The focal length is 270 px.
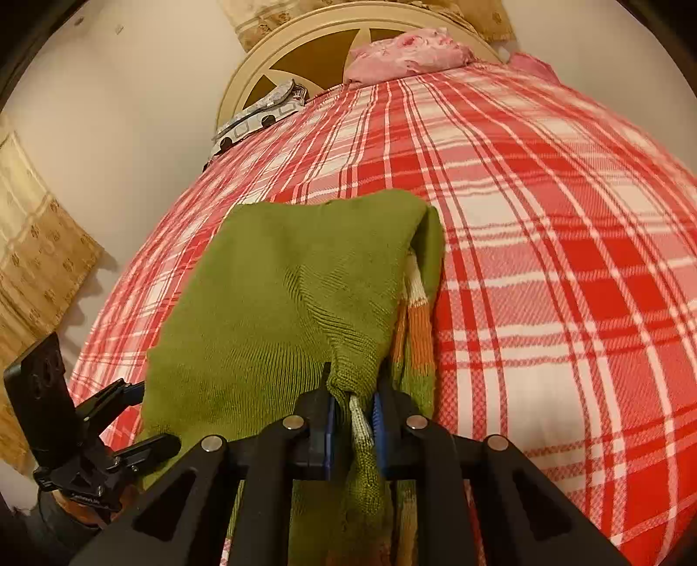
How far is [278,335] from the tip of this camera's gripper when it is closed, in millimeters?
42

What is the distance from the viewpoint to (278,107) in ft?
3.470

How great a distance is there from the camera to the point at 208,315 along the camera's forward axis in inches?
6.13

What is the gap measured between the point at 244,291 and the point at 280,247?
4.1cm

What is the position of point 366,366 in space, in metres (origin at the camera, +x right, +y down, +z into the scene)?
(0.006, 0.027, 0.104)

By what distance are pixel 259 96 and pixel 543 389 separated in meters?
1.826

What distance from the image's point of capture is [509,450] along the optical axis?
5.8cm

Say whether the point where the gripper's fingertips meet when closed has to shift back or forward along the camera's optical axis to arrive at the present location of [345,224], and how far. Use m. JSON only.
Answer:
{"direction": "forward", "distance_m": 0.044}

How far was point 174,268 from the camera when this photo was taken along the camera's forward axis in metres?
0.392

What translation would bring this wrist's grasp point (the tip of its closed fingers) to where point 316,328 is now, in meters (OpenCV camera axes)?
(-0.017, -0.023, -0.002)

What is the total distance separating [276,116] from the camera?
3.493 feet

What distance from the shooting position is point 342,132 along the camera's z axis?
0.462 meters

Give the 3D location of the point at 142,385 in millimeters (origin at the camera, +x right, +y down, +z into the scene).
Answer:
(-195, 80, 185)

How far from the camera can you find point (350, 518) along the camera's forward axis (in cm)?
7.3

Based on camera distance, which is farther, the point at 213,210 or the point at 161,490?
the point at 213,210

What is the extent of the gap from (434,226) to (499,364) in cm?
10.3

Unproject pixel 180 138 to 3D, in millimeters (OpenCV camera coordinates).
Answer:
(-1294, -1225, 1447)

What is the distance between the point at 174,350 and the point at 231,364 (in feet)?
0.171

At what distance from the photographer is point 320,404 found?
0.089 m

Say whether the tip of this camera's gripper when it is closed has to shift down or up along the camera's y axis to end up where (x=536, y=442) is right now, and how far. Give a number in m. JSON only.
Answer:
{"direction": "down", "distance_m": 0.029}

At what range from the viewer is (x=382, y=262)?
5.49 inches

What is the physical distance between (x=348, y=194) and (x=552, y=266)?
222 mm

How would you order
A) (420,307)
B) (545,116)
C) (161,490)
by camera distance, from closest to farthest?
(161,490) < (420,307) < (545,116)

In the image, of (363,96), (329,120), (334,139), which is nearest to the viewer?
(334,139)

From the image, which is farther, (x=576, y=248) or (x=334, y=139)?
(x=334, y=139)

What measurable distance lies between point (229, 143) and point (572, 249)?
151.2 centimetres

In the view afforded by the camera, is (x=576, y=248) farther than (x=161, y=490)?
Yes
